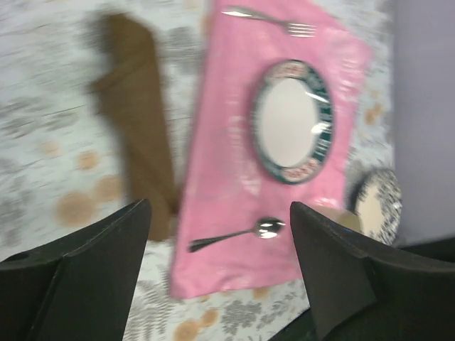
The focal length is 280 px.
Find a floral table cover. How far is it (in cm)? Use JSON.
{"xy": [62, 177], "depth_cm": 28.5}
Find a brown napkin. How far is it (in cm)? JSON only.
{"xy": [130, 90], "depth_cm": 30.3}
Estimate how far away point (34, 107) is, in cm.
26.5
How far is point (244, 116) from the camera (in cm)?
40.7
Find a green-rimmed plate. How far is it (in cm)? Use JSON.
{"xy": [293, 116], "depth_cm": 46.3}
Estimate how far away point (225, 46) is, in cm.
37.5
